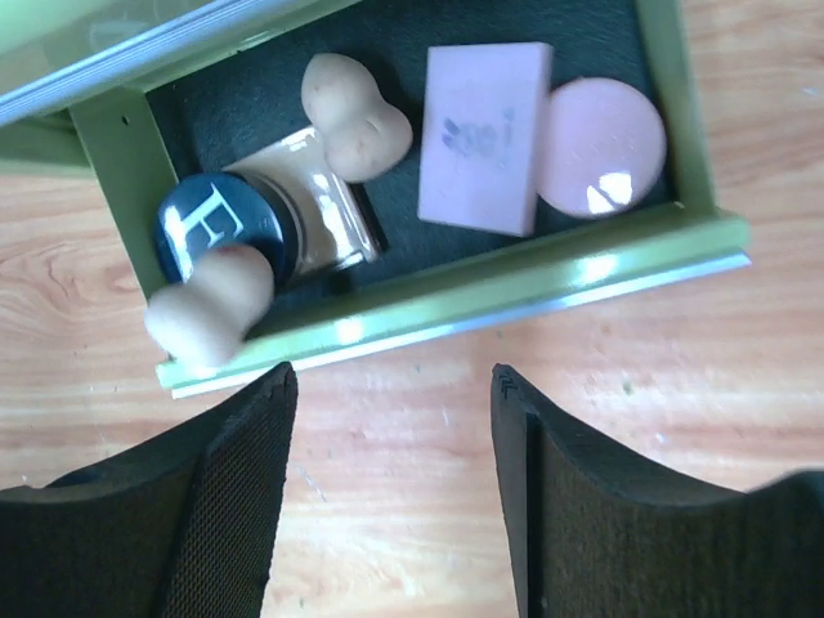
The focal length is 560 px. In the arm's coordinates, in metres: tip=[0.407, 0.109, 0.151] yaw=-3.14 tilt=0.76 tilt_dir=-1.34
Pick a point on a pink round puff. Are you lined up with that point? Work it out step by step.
Pink round puff: pixel (601, 144)
Where the gripper would land if it went straight down: (440, 334)
Error right in the image ≈ 0.059 m
Error up in the image ≈ 0.074 m
Image right, in the arm's axes = (cos(yaw), sin(yaw)) = (cos(-3.14), sin(-3.14)) = (-1.000, -0.002)
Image up, in the arm's axes = (-sin(yaw), cos(yaw)) = (0.002, -1.000)
Move = error right × image right + error up × image up = 0.059 × (-1.000, -0.002) + 0.074 × (0.002, -1.000) = (-0.059, -0.074) m
Target = tip + move = (0.407, 0.109) + (-0.059, -0.074) = (0.348, 0.035) m
Distance to move = √((-0.059)² + (-0.074)²) = 0.095 m
Lined up (within 0.02 m)? 0.095 ≥ 0.02, so no
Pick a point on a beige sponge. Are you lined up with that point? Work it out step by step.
Beige sponge: pixel (357, 119)
Where the gripper would land if it went straight down: (440, 334)
Error right in the image ≈ -0.037 m
Error up in the image ≈ 0.084 m
Image right, in the arm's axes = (cos(yaw), sin(yaw)) = (cos(-3.14), sin(-3.14)) = (-1.000, -0.002)
Image up, in the arm's axes = (-sin(yaw), cos(yaw)) = (0.002, -1.000)
Move = error right × image right + error up × image up = -0.037 × (-1.000, -0.002) + 0.084 × (0.002, -1.000) = (0.037, -0.084) m
Target = tip + move = (0.407, 0.109) + (0.037, -0.084) = (0.444, 0.025) m
Distance to move = √(0.037² + (-0.084)²) = 0.092 m
Lined up (within 0.02 m)? 0.092 ≥ 0.02, so no
